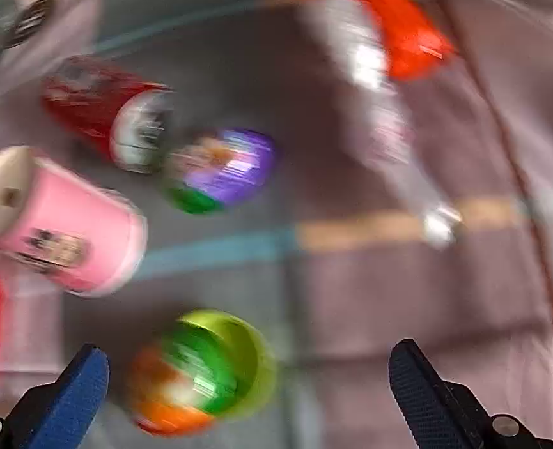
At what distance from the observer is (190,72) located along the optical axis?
0.893 feet

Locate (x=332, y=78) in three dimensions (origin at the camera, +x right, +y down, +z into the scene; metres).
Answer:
(0.039, -0.099, 0.254)

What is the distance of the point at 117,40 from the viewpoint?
0.986 ft

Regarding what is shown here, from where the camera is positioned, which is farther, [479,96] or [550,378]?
[479,96]

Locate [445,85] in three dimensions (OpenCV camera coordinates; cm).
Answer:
(11.5, -9.5, 23.8)

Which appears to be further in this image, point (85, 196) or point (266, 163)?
point (266, 163)

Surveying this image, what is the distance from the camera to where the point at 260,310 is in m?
0.207

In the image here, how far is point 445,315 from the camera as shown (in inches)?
7.55

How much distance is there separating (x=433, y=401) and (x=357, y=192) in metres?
0.154

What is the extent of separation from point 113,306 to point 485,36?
314mm

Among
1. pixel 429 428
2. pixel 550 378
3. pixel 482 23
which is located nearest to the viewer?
pixel 429 428

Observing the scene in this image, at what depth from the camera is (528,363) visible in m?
0.171

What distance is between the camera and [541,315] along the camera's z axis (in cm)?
18.0

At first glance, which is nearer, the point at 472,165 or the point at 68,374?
the point at 68,374

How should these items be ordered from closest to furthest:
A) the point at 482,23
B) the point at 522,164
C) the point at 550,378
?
1. the point at 550,378
2. the point at 522,164
3. the point at 482,23

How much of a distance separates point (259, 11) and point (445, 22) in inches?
5.75

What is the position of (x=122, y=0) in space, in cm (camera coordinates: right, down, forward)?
(-14.6, -22.2, 32.0)

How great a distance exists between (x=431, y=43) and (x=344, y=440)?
244mm

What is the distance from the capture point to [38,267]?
17.3cm

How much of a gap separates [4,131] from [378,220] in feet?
1.055

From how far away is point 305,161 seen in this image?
23.5 centimetres

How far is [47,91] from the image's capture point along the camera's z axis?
0.224 metres

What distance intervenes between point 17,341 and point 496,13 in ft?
1.356
